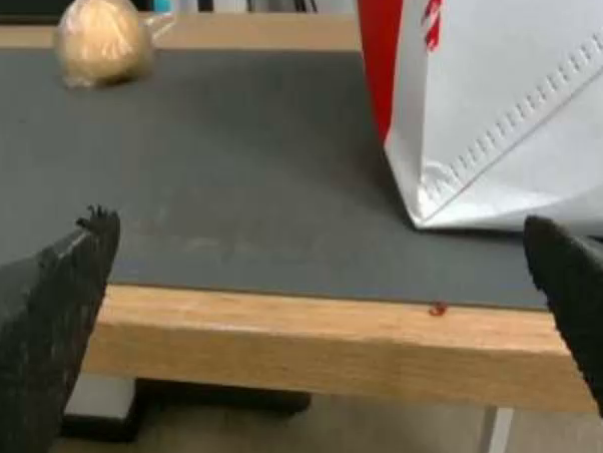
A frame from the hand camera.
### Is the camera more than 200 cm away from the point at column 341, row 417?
Nope

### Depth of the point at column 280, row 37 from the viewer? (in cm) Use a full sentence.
Measured from the camera, the point at column 280, row 37 is 63.7 cm away.

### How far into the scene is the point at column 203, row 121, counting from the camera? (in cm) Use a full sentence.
Seen from the camera, the point at column 203, row 121 lies at a depth of 39.8 cm.

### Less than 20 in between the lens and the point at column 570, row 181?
Yep

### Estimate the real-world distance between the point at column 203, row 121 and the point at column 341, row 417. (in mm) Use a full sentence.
The segment joining the point at column 203, row 121 and the point at column 341, row 417 has a length of 961 mm.

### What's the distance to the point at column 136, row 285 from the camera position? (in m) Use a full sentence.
The point at column 136, row 285 is at a depth of 0.235 m.

